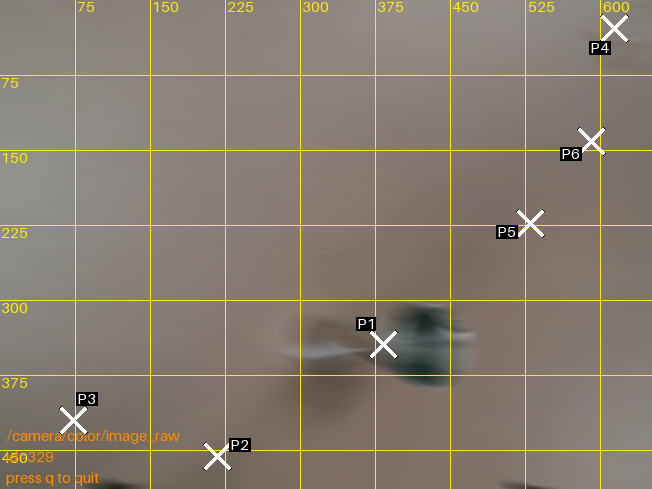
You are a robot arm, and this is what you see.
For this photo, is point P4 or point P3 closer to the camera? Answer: point P3
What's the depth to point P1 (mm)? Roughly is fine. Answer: 364 mm
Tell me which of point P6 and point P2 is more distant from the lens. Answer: point P6
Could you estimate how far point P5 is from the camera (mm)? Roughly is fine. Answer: 574 mm
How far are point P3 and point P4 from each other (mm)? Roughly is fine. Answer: 651 mm
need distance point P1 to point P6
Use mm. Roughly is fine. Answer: 397 mm
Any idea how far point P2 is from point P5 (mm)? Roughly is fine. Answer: 344 mm
